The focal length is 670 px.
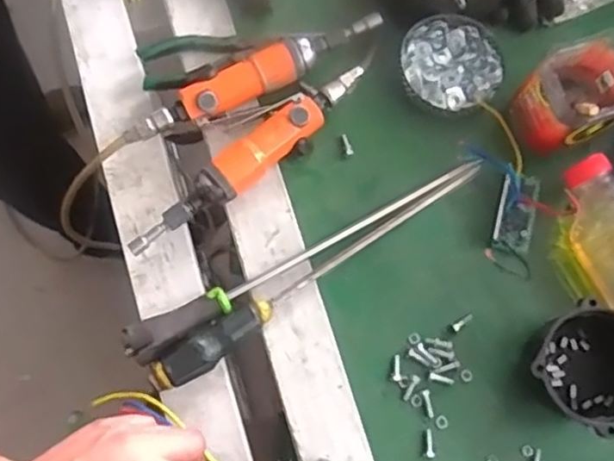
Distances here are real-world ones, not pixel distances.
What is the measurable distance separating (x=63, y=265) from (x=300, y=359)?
2.946 feet

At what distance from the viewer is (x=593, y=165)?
0.611 meters

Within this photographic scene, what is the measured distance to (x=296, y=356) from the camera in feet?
1.985

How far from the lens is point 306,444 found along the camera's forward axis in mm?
585

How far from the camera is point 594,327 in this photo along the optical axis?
60.6 cm

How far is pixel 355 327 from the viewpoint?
24.38 inches

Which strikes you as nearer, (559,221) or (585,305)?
(585,305)

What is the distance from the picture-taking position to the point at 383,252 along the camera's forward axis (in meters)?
0.633

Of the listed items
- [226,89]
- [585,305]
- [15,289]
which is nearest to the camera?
[585,305]

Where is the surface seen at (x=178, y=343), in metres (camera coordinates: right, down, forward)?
(-0.113, 0.099, 0.585)

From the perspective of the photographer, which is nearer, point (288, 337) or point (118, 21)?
point (288, 337)

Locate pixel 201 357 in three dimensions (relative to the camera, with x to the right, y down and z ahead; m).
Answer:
(-0.091, 0.110, 0.579)

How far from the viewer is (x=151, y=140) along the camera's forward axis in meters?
0.654

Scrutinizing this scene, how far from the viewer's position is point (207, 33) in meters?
0.684

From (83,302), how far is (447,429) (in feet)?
3.116

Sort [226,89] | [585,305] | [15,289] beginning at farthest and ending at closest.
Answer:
1. [15,289]
2. [226,89]
3. [585,305]

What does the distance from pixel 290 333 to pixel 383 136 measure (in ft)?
0.702

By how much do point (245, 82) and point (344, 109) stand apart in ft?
0.332

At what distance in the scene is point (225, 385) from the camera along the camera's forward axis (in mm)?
602

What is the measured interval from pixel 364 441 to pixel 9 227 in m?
1.031

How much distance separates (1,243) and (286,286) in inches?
37.80

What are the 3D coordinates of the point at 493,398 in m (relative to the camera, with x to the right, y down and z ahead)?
(0.168, 0.152, 0.605)
